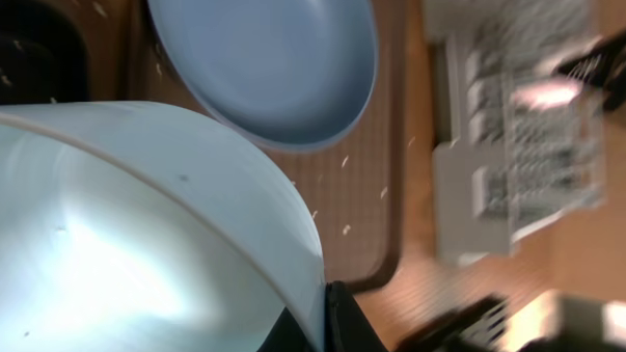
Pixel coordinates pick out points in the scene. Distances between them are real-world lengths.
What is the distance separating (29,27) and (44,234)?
150 mm

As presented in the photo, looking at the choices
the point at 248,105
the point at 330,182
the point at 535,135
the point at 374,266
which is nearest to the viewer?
the point at 248,105

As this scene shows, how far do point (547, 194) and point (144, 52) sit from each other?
2.231 ft

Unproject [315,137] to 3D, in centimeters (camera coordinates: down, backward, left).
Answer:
(-3.3, -29.1, -0.2)

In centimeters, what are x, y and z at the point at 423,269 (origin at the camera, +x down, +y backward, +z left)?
(12.8, -45.8, -15.1)

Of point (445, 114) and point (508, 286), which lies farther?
point (508, 286)

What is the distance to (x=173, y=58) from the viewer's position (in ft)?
0.797

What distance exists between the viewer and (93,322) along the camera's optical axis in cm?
12.8

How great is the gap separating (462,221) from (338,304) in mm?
429

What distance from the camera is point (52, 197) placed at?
0.389 ft

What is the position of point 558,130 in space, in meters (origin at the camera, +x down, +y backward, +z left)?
(-0.090, -0.653, -0.484)

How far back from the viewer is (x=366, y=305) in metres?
0.383

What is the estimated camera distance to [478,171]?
435 mm

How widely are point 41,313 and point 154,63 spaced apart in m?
0.180

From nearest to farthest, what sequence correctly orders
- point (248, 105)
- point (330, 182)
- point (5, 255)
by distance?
1. point (5, 255)
2. point (248, 105)
3. point (330, 182)

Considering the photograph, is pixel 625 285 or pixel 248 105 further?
pixel 625 285

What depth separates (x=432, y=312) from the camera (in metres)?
0.472

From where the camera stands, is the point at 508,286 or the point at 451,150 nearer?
the point at 451,150

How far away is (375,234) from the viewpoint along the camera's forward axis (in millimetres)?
394

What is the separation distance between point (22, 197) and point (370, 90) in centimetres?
27.2

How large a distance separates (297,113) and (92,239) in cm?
21.6

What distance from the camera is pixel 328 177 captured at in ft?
1.141

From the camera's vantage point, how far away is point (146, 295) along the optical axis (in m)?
0.140
